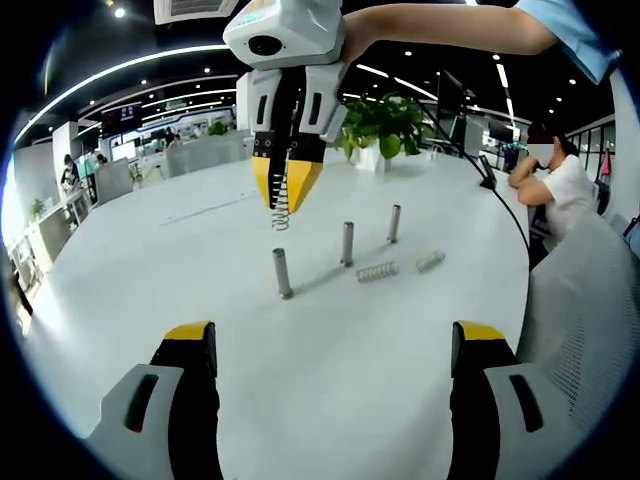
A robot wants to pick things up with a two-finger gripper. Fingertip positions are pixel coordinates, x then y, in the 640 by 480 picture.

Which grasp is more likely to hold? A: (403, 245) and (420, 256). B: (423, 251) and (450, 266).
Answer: B

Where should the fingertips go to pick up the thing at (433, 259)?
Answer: [[422, 256], [439, 268]]

